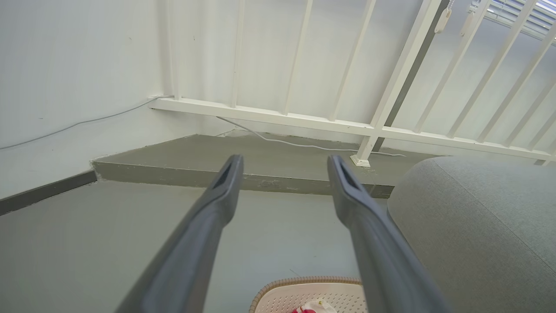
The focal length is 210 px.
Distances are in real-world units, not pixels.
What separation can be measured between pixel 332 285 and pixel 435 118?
0.87m

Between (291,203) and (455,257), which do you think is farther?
(291,203)

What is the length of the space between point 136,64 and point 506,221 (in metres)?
0.94

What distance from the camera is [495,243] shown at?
0.37m

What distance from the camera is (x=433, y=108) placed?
2.650 ft

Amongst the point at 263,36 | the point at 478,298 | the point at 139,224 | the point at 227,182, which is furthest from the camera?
the point at 263,36

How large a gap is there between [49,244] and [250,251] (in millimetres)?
479

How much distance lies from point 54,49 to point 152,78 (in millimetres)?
232

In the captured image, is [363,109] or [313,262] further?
[363,109]

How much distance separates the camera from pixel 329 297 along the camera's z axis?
44.5 cm

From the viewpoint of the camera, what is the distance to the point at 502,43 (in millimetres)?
745

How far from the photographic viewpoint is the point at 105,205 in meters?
0.59

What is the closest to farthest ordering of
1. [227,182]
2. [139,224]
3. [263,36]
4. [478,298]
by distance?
[227,182] < [478,298] < [139,224] < [263,36]

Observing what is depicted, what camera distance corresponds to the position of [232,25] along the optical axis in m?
0.77

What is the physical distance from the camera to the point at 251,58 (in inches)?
33.62

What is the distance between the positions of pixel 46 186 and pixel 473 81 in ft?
4.97

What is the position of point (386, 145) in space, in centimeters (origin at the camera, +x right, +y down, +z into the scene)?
(57.5, -2.0, 109.7)

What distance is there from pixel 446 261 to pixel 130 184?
0.89 metres

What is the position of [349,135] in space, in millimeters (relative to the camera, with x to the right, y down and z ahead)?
(359, -66, 1042)

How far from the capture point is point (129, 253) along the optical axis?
0.50 metres

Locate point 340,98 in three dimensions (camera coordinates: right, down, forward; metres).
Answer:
(0.228, -0.181, 0.753)

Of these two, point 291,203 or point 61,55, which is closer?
point 61,55

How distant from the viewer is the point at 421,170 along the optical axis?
0.57m
